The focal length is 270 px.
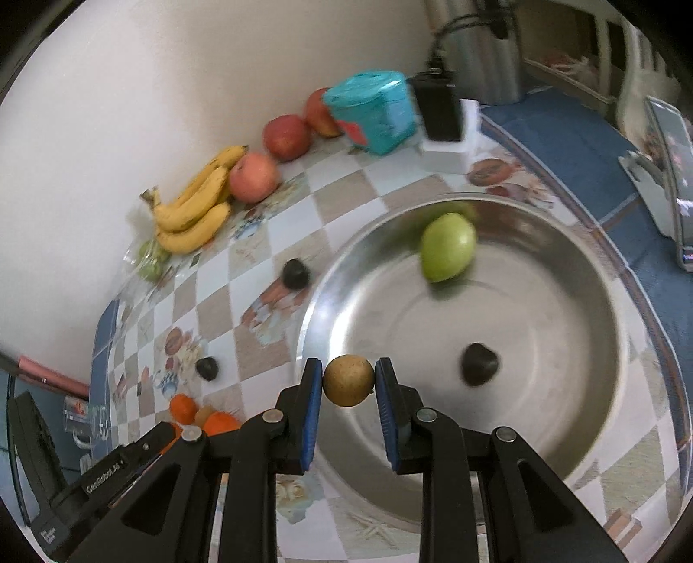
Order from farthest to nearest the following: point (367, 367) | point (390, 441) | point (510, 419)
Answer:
1. point (510, 419)
2. point (367, 367)
3. point (390, 441)

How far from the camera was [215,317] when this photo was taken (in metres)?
0.293

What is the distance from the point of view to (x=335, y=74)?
0.321 metres

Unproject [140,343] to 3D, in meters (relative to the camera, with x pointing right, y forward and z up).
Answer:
(-0.365, 0.367, -0.081)

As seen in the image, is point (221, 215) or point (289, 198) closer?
point (289, 198)

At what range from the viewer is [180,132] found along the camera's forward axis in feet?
1.073

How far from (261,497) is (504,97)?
0.438m

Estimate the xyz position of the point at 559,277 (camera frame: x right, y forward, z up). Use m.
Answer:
(0.156, 0.146, 0.015)

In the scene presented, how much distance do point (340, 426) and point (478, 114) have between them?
38.0 centimetres

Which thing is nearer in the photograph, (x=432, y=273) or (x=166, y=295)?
(x=432, y=273)

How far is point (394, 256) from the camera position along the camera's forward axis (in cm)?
21.3

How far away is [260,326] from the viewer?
25.6 centimetres

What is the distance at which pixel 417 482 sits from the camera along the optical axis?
14.3 cm

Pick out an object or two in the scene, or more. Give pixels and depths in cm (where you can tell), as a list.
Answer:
- steel bowl (597, 390)
- small brown fruit (349, 386): 11.1 cm

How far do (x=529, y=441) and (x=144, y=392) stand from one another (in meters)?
0.491

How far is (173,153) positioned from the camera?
0.353m

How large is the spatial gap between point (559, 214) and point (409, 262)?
0.488ft

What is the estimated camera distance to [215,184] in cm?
32.6
